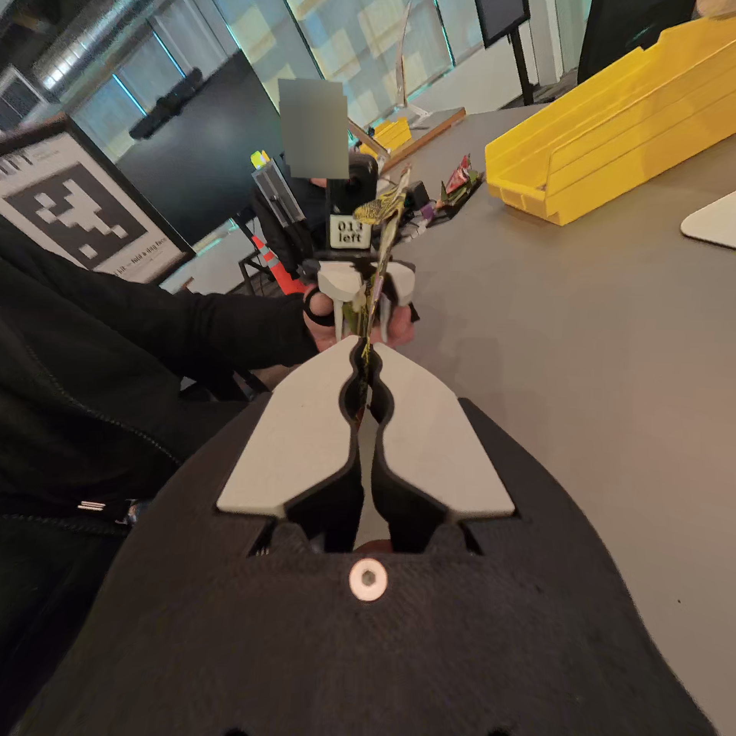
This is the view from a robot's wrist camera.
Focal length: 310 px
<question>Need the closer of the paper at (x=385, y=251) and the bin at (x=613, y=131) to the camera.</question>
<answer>The paper, I think.</answer>
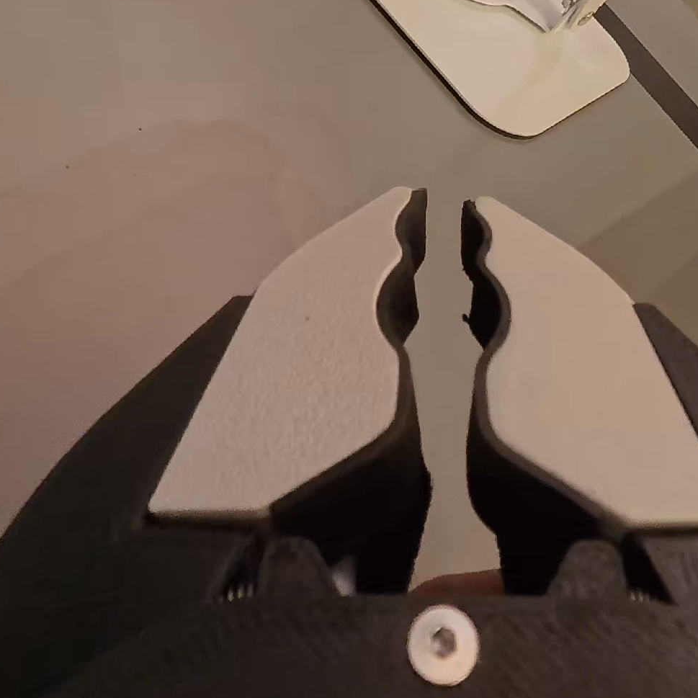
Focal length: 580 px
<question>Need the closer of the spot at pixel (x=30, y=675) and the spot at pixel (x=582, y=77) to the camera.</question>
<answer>The spot at pixel (x=30, y=675), I think.</answer>
